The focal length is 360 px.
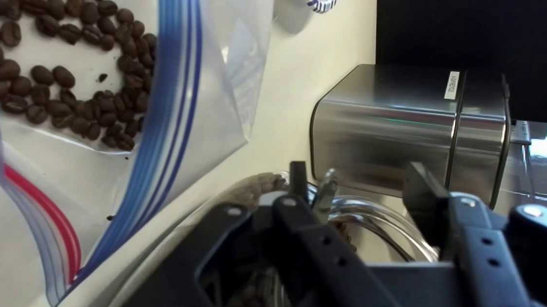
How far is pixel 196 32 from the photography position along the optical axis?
0.118 m

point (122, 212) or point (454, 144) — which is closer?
point (122, 212)

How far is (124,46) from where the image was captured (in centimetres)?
19.7

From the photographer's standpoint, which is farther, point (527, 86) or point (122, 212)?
point (527, 86)

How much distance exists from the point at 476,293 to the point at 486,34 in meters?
0.651

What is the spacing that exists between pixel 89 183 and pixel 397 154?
334 millimetres

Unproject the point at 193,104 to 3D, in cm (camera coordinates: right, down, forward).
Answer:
(-2.8, -1.7, 12.5)

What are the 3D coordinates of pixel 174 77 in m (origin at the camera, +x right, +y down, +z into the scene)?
(-0.031, -0.024, 0.115)

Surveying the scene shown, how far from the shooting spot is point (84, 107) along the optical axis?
182 mm

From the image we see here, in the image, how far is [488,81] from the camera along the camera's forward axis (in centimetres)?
47.1

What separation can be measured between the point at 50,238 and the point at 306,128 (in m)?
0.339

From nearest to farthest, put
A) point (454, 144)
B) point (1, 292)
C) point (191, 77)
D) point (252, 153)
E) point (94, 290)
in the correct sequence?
point (191, 77) → point (1, 292) → point (94, 290) → point (252, 153) → point (454, 144)

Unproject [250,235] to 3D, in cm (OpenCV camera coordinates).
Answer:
(-0.7, 2.6, 11.6)

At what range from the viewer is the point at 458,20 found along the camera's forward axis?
0.601 m

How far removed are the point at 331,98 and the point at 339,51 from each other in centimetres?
8.8

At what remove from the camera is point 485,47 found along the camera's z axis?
602 millimetres

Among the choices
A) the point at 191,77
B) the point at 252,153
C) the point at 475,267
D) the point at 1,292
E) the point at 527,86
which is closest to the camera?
the point at 475,267

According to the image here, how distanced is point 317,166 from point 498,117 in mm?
218

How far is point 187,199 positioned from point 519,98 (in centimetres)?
62.4

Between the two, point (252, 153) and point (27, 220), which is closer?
point (27, 220)

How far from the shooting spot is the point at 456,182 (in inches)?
15.72

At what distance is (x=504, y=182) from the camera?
0.698m

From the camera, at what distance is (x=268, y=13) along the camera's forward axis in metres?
0.157
